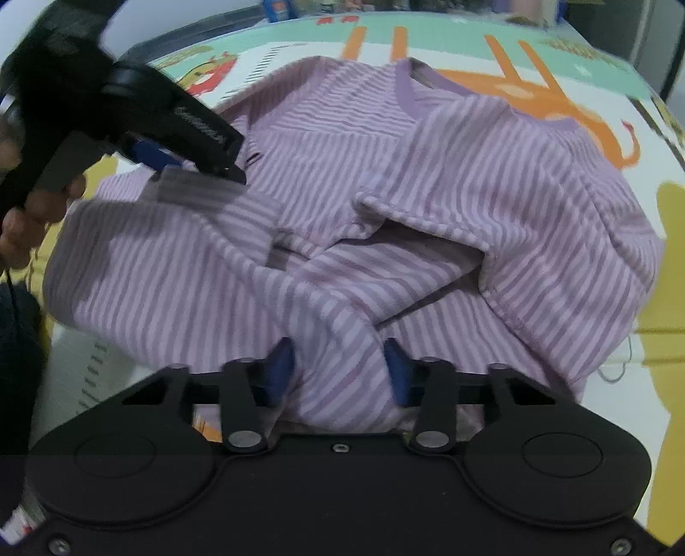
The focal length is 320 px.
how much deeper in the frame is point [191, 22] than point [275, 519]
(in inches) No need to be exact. 44
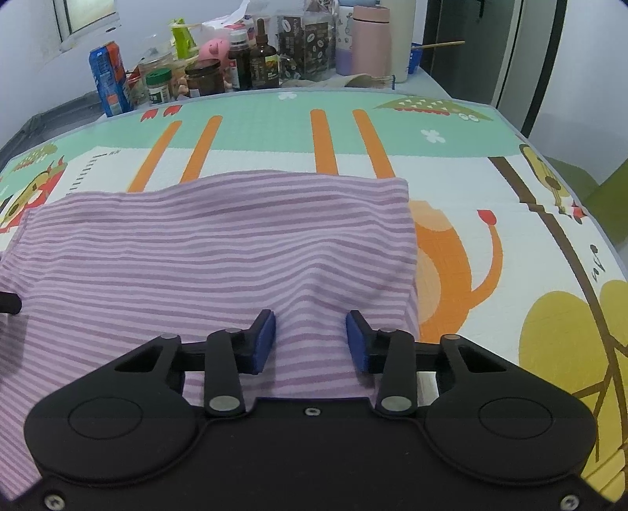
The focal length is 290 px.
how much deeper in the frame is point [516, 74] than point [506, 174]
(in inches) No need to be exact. 32
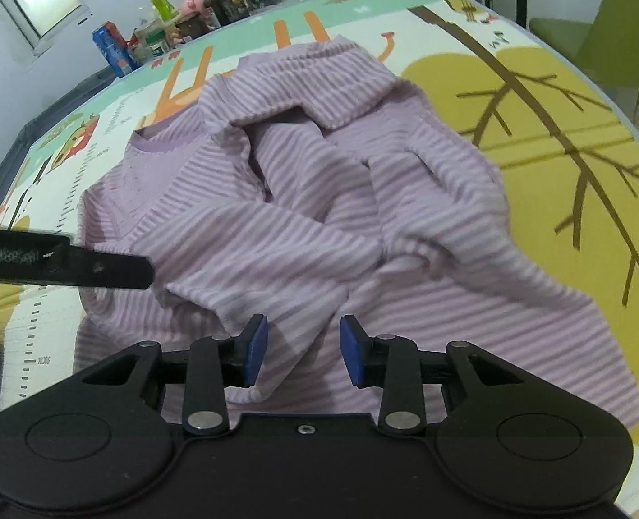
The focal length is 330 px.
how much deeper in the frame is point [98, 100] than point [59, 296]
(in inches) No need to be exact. 13
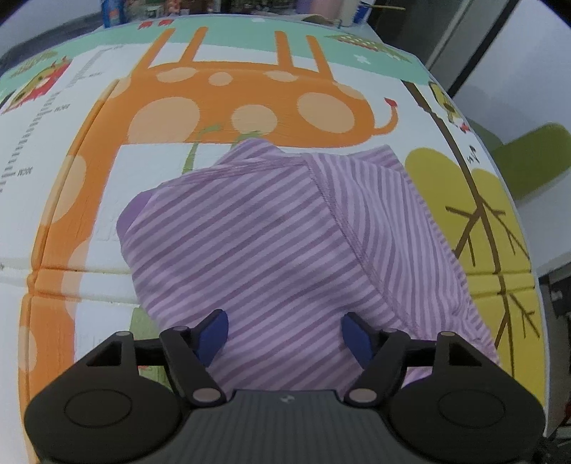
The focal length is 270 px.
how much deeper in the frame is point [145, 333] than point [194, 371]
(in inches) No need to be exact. 3
